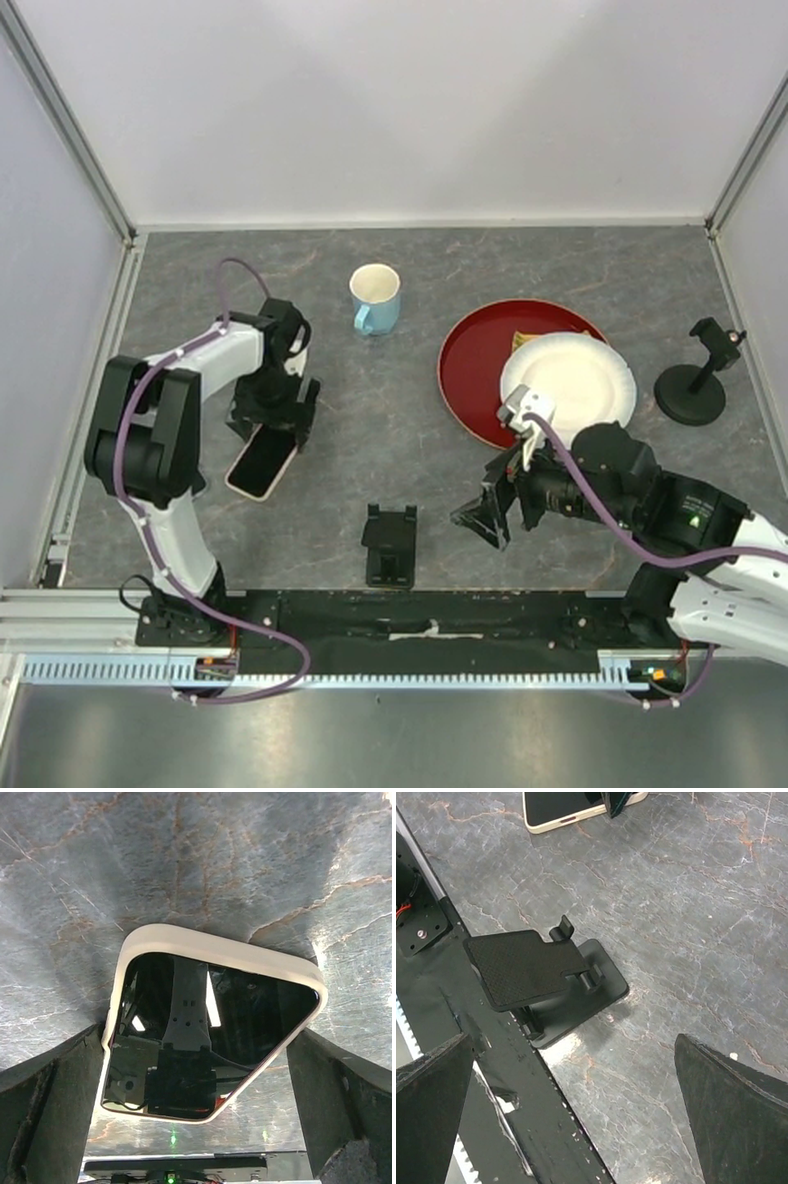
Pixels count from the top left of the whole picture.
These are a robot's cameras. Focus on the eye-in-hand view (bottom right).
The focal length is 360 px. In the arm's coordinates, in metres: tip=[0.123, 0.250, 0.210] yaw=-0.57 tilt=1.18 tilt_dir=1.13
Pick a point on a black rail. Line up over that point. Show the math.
Black rail: pixel (499, 1082)
Going straight down, the gripper lands at: (636, 1075)
Gap right in the image ≈ -0.141 m
Gap up in the image ≈ -0.005 m
Image right, in the arm's axes = (cos(yaw), sin(yaw)) = (cos(-0.57), sin(-0.57)) = (0.842, -0.540)
Image up, in the arm's axes = (-sin(yaw), cos(yaw)) = (0.540, 0.842)
Move = gap right * image right + gap up * image up = -0.141 * (0.842, -0.540) + (-0.005) * (0.540, 0.842) = (-0.121, 0.072) m
Goal = tip + move = (0.123, 0.250) + (-0.121, 0.072) = (0.002, 0.322) m
Distance to move = sqrt((-0.121)^2 + 0.072^2) = 0.141 m
Lined up before the move (within 0.02 m)? 0.141 >= 0.02, so no
